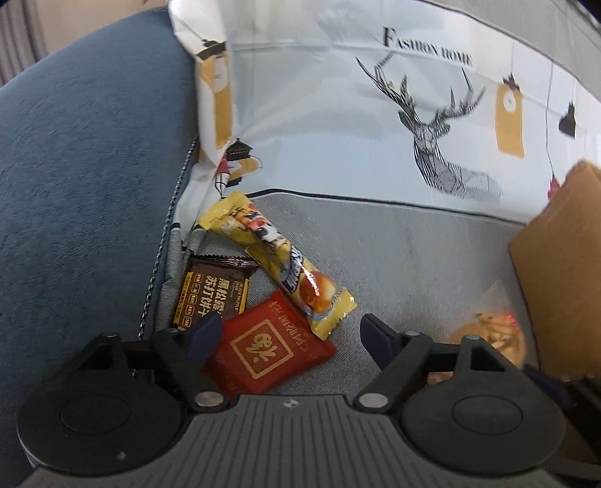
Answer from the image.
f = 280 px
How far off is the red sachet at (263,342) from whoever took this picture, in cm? 16 centimeters
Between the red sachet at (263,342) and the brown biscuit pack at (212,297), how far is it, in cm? 5 centimeters
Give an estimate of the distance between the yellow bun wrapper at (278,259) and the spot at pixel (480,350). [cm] 13 centimeters
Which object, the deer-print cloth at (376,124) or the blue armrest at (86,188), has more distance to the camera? the deer-print cloth
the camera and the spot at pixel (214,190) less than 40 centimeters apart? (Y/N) Y
